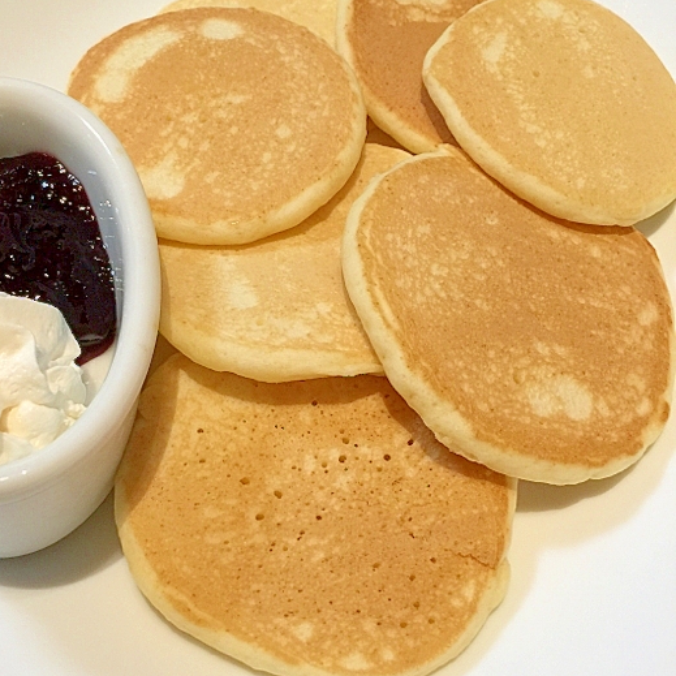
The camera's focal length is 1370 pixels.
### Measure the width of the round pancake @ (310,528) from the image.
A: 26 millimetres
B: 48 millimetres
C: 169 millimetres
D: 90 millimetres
D

